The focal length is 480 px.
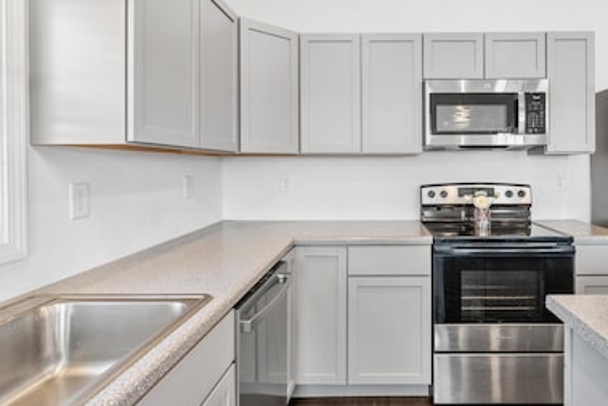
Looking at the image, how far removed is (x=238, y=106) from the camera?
102 inches

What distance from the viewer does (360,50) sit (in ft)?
9.22

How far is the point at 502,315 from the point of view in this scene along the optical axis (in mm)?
2409

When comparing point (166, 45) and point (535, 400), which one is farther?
point (535, 400)

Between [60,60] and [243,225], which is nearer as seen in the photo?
[60,60]

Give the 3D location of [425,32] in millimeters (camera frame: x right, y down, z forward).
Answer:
(772, -1071, 2857)

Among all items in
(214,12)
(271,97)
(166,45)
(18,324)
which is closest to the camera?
(18,324)

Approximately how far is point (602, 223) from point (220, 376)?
2.51m

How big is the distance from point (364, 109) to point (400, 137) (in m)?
0.27

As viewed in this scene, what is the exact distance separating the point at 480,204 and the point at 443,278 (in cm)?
65

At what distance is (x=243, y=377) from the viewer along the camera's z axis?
1.59 m

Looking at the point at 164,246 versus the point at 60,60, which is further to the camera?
the point at 164,246

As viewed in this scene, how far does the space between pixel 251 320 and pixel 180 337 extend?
1.77 ft

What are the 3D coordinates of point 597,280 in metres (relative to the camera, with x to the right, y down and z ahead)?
(1.56, 0.41, 2.35)

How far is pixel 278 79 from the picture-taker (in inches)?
109

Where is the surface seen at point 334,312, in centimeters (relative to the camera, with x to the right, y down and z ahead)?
(18, 58, 258)

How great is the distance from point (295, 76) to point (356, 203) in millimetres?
935

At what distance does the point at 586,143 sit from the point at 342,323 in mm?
1791

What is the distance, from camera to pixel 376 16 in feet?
10.2

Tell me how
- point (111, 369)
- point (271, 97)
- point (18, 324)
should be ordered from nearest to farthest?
point (111, 369) < point (18, 324) < point (271, 97)

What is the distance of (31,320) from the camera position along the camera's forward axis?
140 cm

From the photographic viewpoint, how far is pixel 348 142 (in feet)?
9.44

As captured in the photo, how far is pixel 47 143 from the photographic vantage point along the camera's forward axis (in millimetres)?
1586
